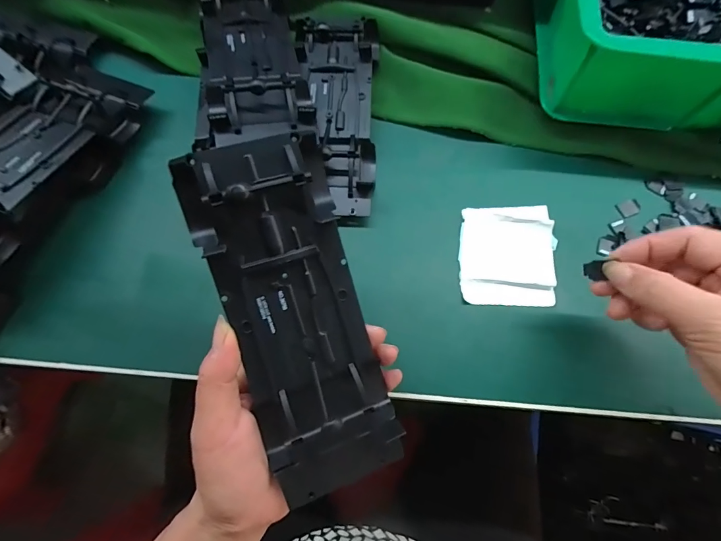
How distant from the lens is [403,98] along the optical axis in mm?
340

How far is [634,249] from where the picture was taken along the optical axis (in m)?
0.221

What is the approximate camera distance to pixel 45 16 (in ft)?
1.098

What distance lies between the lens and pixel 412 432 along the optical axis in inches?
19.45

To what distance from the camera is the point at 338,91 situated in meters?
0.318

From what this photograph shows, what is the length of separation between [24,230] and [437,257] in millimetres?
289

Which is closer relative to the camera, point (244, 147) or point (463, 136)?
point (244, 147)

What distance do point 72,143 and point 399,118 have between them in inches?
10.04

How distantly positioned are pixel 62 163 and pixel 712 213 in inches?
19.71

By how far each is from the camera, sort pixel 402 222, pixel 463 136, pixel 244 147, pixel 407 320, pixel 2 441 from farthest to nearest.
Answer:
pixel 2 441 > pixel 463 136 > pixel 402 222 > pixel 407 320 > pixel 244 147

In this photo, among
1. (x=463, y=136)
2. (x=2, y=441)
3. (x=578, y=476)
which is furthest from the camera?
(x=2, y=441)

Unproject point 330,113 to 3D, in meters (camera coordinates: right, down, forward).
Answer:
(-0.025, -0.130, 0.311)

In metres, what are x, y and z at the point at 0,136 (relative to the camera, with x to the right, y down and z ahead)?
(-0.265, -0.099, 0.277)

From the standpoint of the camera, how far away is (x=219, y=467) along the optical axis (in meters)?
0.188

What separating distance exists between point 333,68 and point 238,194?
0.207m

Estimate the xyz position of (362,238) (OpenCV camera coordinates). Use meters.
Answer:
(0.001, -0.024, 0.280)

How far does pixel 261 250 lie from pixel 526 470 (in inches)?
17.38

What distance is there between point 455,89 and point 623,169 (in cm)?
15.9

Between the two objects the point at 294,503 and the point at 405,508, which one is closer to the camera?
the point at 294,503

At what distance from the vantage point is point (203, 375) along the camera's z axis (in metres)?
0.184

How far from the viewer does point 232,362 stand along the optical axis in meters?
0.187

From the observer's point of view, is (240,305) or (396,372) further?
(396,372)

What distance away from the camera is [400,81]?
1.133 feet
